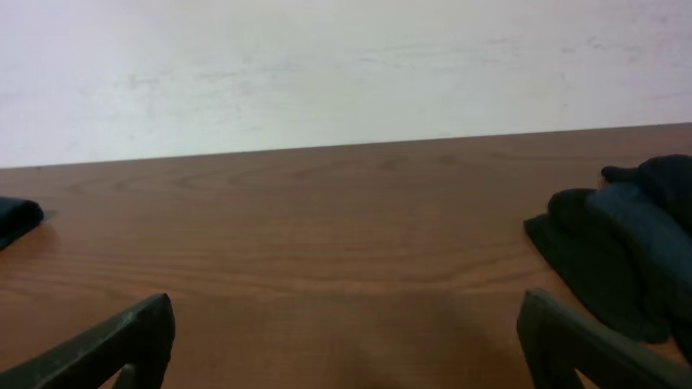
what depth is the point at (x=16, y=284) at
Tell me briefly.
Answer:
Looking through the camera, the point at (x=16, y=284) is about 38.6 cm away.
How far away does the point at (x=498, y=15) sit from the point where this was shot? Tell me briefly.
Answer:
The point at (x=498, y=15) sits 49.5 cm from the camera.
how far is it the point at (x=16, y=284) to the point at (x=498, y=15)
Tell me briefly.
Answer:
Straight-line distance, the point at (x=16, y=284) to the point at (x=498, y=15): 69.2 cm.
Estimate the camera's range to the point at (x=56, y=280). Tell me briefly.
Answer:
The camera sees the point at (x=56, y=280) at a depth of 38.4 cm.
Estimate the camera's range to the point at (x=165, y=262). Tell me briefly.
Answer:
From where the picture was taken, the point at (x=165, y=262) is about 39.1 cm away.
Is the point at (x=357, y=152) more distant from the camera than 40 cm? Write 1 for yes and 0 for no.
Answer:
1
